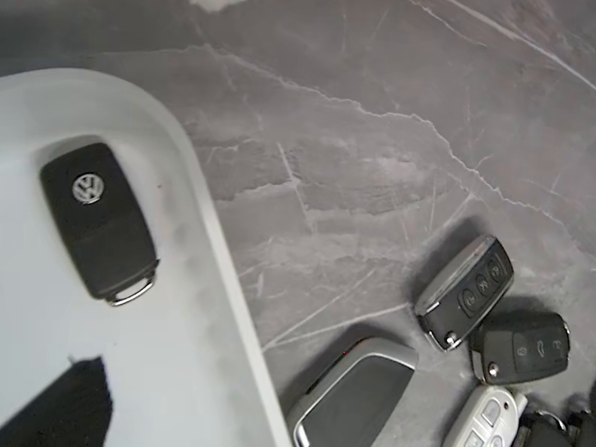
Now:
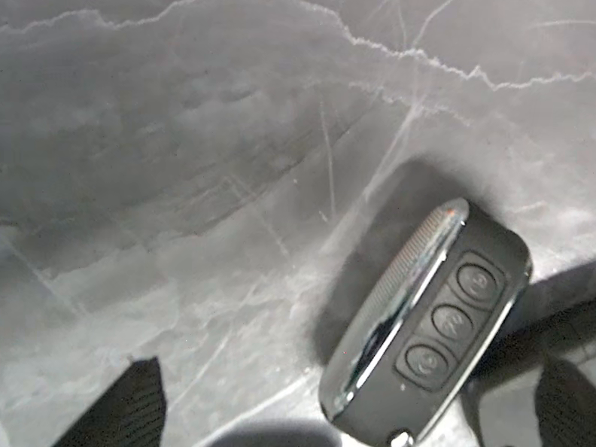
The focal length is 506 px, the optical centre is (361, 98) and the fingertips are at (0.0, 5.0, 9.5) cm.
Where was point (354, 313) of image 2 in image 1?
[432, 279]
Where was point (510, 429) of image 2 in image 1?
[496, 354]
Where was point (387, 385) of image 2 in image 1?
[452, 306]
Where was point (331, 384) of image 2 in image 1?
[421, 304]
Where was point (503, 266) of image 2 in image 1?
[503, 272]
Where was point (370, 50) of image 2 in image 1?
[458, 163]
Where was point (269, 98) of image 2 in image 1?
[415, 166]
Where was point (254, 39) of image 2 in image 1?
[416, 140]
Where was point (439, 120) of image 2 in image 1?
[479, 204]
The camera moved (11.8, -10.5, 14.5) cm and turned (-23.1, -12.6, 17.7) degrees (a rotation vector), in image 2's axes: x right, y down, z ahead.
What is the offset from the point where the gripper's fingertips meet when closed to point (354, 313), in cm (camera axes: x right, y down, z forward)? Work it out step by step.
Same point in image 1: (432, 279)
Lens distortion: small
Corrected for the turn = (432, 279) rotated by (23.1, 12.6, -17.7) degrees = (566, 27)
Shift in y = 27 - 313 = -286 px
Pixels from centre = 27 - 98 = -71 px
Depth = (focal length * move down - pixels from centre * move ahead) / shift = (506 * (-10.5) - (-71) * 14.5) / (-286) = (-5313 - (-1029.5)) / (-286) = -4283.5 / (-286) = 15.0 cm
Right of the camera ~ -0.2 cm
Down from the camera ~ 6.0 cm
From the fingertips = (right, down, depth) - fingertips = (-0.2, 6.0, 15.0) - (0.0, 5.0, 9.5) = (-0.2, 1.0, 5.5) cm
Between the fingers? no
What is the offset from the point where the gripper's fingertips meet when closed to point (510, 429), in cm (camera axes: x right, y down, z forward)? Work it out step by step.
Same point in image 1: (496, 354)
Lens distortion: small
Corrected for the turn = (496, 354) rotated by (23.1, 12.6, -17.7) degrees = (647, 78)
Shift in y = 78 - 429 = -351 px
Pixels from centre = 78 - 98 = -20 px
Depth = (focal length * move down - pixels from centre * move ahead) / shift = (506 * (-10.5) - (-20) * 14.5) / (-351) = (-5313 - (-290)) / (-351) = -5023 / (-351) = 14.3 cm
Right of the camera ~ 4.2 cm
Down from the camera ~ 8.8 cm
From the fingertips = (right, down, depth) - fingertips = (4.2, 8.8, 14.3) - (0.0, 5.0, 9.5) = (4.2, 3.8, 4.8) cm
Between the fingers? no
